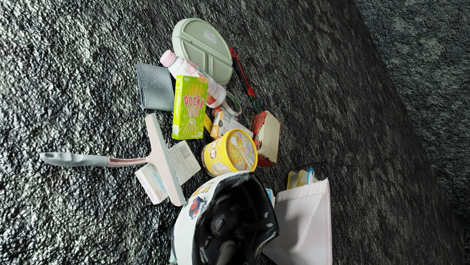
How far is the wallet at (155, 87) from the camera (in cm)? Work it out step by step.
Edges: (152, 65), (159, 110)
Actual span: about 11.2 cm
Span in pixels = sqrt((159 - 152)^2 + (110 - 65)^2) = 46 px
Focal length: about 340 px
Distance = focal length * actual span / span in pixels = 340 * 11.2 / 46 = 82.8 cm
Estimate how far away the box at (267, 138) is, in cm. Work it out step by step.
Edges: (261, 111), (273, 165)
Actual span: about 17.0 cm
Span in pixels = sqrt((273 - 261)^2 + (165 - 111)^2) = 55 px
Distance = focal length * actual span / span in pixels = 340 * 17.0 / 55 = 105.1 cm
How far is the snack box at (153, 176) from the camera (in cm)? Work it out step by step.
Edges: (144, 189), (194, 156)
Actual span: about 14.0 cm
Span in pixels = sqrt((194 - 144)^2 + (189 - 156)^2) = 60 px
Distance = focal length * actual span / span in pixels = 340 * 14.0 / 60 = 79.3 cm
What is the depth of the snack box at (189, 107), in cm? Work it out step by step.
Edges: (191, 76), (185, 139)
Actual span: about 15.8 cm
Span in pixels = sqrt((191 - 185)^2 + (139 - 76)^2) = 63 px
Distance = focal length * actual span / span in pixels = 340 * 15.8 / 63 = 85.3 cm
